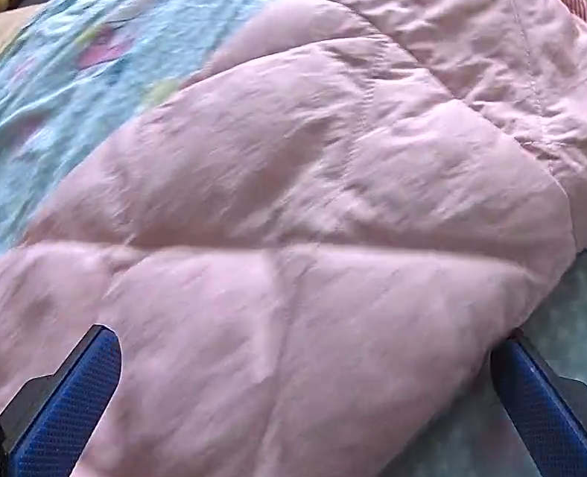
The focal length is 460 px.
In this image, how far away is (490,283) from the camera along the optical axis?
0.095 m

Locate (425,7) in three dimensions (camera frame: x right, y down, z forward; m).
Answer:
(0.042, -0.073, 0.127)

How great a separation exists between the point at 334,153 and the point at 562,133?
2.41 inches

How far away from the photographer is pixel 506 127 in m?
0.106

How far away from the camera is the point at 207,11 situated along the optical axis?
0.694 feet

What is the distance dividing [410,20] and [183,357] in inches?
4.65

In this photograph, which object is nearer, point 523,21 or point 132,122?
point 523,21

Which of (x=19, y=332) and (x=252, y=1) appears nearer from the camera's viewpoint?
(x=19, y=332)

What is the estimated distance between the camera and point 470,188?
10.2 cm

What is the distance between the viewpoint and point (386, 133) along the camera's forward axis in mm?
114

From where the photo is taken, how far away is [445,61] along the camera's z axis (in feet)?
0.393

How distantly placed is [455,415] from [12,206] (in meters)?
0.236

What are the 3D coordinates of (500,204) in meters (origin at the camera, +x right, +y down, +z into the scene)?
(0.048, -0.007, 0.099)

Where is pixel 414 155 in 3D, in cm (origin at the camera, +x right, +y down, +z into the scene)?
(3.0, -2.0, 10.9)

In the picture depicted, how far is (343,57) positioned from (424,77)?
0.026 meters

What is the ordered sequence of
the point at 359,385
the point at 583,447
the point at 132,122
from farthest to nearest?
the point at 132,122 → the point at 359,385 → the point at 583,447

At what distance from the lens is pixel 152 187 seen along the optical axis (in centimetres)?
14.0

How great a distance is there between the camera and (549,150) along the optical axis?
0.101 m

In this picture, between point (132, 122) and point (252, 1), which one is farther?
point (252, 1)

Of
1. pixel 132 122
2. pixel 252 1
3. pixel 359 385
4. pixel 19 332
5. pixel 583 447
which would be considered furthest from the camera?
pixel 252 1

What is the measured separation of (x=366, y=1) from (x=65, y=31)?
0.888 feet

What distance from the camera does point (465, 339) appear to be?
94 millimetres

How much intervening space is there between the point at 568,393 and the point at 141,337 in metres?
0.105
